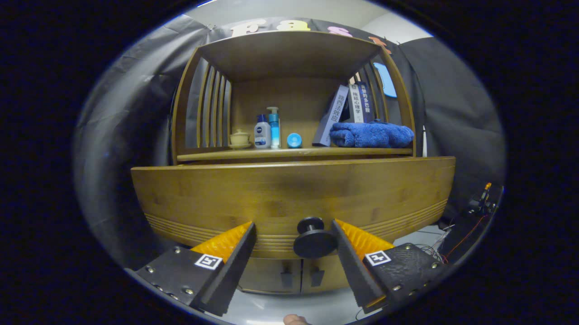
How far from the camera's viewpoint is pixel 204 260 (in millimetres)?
61

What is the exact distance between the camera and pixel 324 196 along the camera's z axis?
0.145 meters

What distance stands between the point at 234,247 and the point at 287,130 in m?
0.564

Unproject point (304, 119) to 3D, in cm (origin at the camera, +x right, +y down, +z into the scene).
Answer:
(4.6, -23.8, 59.1)

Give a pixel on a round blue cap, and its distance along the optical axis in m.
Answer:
(294, 140), 0.305 m

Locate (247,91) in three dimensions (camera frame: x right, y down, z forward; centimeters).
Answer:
(-20.3, -39.4, 55.6)

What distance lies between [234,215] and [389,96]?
1002 mm

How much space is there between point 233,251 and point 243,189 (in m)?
0.072

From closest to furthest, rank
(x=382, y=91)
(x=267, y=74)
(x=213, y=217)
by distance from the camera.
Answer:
1. (x=213, y=217)
2. (x=382, y=91)
3. (x=267, y=74)

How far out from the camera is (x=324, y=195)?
0.476ft

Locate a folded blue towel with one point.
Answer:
(371, 134)

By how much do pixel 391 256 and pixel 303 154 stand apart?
0.717 ft

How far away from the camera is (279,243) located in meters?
0.151

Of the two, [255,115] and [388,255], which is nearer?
[388,255]

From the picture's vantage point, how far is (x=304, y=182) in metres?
0.142

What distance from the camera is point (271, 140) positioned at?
528mm

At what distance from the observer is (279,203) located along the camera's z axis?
145mm

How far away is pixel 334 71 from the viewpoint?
472 mm

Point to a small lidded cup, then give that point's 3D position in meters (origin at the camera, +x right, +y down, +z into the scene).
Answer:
(239, 137), at (-0.188, -0.125, 0.490)

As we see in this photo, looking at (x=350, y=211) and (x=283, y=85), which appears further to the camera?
(x=283, y=85)
